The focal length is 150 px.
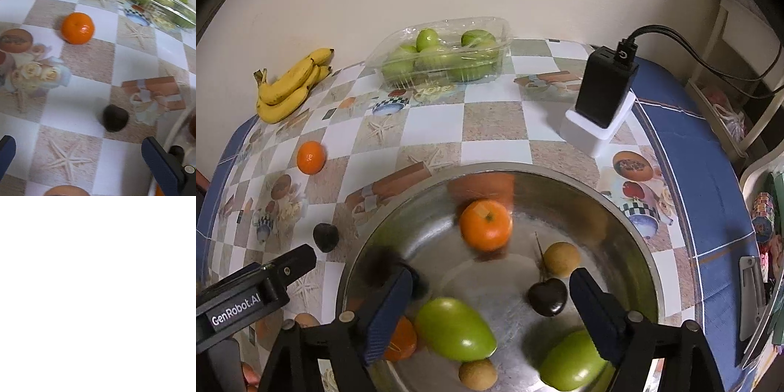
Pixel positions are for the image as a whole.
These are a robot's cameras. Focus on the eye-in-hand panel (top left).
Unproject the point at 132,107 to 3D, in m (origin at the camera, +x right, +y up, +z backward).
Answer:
(0.041, -0.011, -0.177)

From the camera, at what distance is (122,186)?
5.78 inches

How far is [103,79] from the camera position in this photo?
178 mm

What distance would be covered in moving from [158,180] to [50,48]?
0.583 feet

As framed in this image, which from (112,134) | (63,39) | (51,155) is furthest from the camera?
(63,39)

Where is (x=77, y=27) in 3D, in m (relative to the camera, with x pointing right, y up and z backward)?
(-0.021, 0.078, -0.155)

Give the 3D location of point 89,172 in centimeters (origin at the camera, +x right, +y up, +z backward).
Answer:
(-0.7, -7.8, -14.4)

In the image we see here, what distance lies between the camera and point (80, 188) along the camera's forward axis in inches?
5.39

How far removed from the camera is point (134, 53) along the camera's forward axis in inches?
7.90

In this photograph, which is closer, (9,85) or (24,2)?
(9,85)

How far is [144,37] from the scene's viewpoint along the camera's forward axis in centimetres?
21.5

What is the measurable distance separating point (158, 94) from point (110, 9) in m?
0.15

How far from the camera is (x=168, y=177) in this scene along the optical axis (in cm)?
7.4

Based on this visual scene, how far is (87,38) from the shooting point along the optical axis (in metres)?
0.17

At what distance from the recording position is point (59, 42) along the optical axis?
179 mm

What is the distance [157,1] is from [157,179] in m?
0.27

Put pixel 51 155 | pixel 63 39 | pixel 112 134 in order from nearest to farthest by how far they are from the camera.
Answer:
1. pixel 51 155
2. pixel 112 134
3. pixel 63 39

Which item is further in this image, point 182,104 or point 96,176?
point 182,104

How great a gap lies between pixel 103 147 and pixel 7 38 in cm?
18.2

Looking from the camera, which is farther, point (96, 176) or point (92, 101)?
point (92, 101)

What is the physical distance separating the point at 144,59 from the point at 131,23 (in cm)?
6.7

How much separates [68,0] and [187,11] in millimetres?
213

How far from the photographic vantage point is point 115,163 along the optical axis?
0.15 metres
